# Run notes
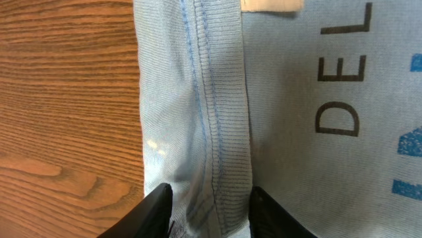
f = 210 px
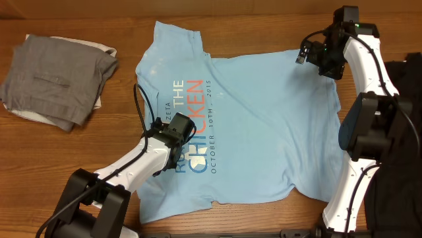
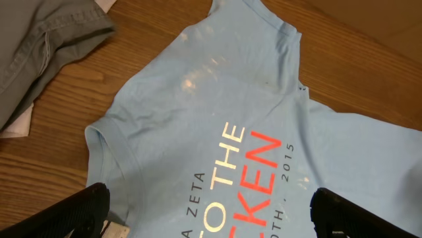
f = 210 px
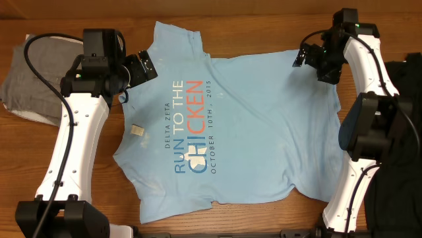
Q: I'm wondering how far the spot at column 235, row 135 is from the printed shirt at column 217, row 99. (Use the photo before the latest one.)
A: 6.0 centimetres
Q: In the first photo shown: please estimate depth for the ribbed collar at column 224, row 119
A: 8.9 centimetres
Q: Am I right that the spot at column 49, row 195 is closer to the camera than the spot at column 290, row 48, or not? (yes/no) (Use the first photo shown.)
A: No
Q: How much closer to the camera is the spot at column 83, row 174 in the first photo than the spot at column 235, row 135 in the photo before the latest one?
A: 17.2 centimetres
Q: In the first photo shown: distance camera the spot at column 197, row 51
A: 8.9 centimetres
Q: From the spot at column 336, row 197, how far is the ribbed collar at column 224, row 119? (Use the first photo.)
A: 5.1 centimetres
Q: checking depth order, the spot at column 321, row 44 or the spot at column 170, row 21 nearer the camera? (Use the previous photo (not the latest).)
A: The spot at column 170, row 21
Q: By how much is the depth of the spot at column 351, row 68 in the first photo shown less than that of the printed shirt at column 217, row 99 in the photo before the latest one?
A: 25.3 centimetres
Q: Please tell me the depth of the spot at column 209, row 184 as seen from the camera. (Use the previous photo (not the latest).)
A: 30.3 centimetres
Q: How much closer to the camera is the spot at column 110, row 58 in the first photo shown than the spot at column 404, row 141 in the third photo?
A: 32.4 centimetres
